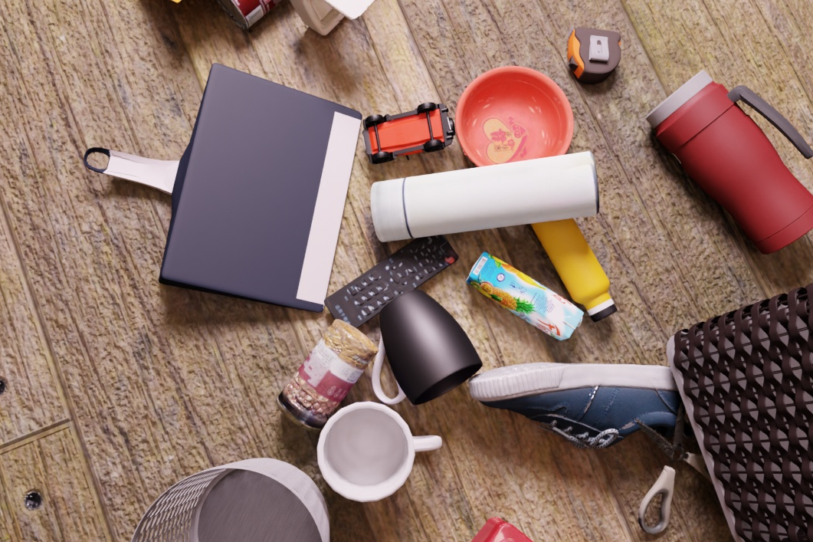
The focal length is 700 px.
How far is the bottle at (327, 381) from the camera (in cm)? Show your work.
Opposite edges: (359, 330), (294, 420)
True span across the line of sight ≈ 11.4 cm
Span in pixels = sqrt((359 - 294)^2 + (420 - 330)^2) = 111 px
Depth = focal length * true span / span in pixels = 700 * 11.4 / 111 = 71.9 cm
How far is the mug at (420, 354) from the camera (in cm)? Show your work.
Opposite edges: (419, 289), (419, 404)
True span across the line of sight ≈ 12.0 cm
Span in pixels = 404 - 289 = 115 px
Depth = focal length * true span / span in pixels = 700 * 12.0 / 115 = 73.0 cm
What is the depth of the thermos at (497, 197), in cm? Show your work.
Opposite edges: (371, 214), (597, 182)
True span across the line of sight ≈ 23.7 cm
Span in pixels = sqrt((597 - 371)^2 + (214 - 182)^2) = 228 px
Depth = focal length * true span / span in pixels = 700 * 23.7 / 228 = 72.8 cm
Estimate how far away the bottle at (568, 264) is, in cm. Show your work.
Opposite edges: (551, 221), (605, 317)
True span across the line of sight ≈ 12.0 cm
Span in pixels = sqrt((605 - 551)^2 + (317 - 221)^2) = 110 px
Depth = focal length * true span / span in pixels = 700 * 12.0 / 110 = 76.4 cm
